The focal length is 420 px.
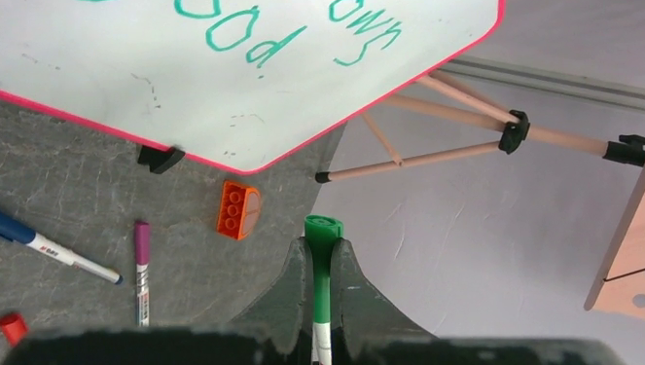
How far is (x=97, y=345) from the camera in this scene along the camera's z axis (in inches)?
1.35

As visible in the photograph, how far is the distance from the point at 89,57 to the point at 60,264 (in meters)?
0.170

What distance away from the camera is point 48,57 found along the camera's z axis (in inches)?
8.76

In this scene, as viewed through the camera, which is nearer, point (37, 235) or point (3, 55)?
point (3, 55)

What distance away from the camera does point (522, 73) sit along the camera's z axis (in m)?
0.750

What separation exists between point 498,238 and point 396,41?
45.7 cm

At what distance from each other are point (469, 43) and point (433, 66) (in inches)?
1.50

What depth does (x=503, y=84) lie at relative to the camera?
30.15 inches

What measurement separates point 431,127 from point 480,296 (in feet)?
1.006

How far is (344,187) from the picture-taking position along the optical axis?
781 mm

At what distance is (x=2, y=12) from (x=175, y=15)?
0.250 feet

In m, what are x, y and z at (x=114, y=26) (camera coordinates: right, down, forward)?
(-0.108, -0.081, 0.222)

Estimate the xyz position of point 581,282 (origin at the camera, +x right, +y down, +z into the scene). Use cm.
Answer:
(39.9, 15.5, 63.2)

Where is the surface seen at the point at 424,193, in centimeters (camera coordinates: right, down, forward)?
(18.0, 1.9, 73.8)

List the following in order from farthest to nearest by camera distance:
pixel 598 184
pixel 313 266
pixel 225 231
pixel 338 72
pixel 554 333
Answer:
pixel 598 184 > pixel 554 333 > pixel 225 231 > pixel 338 72 > pixel 313 266

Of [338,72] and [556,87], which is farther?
[556,87]

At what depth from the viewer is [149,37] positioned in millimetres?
238

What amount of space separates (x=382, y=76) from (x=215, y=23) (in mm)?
185

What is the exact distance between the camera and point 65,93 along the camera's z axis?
0.249 meters

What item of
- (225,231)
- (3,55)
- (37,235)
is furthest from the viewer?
(225,231)

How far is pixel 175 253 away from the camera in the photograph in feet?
1.440

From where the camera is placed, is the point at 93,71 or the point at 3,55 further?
the point at 93,71

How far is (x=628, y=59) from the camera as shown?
651 millimetres
